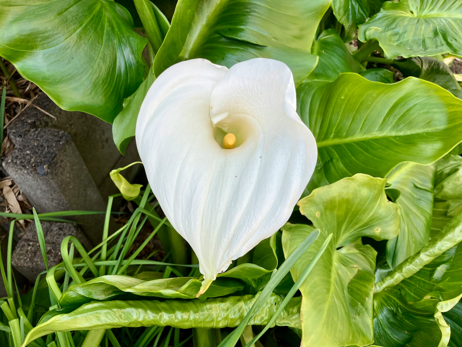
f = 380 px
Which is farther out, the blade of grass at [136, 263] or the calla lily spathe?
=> The blade of grass is more distant.
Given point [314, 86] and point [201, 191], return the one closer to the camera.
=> Point [201, 191] is closer.
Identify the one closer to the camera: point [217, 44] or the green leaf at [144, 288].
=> It's the green leaf at [144, 288].
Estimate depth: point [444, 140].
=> Looks like 0.314 metres.
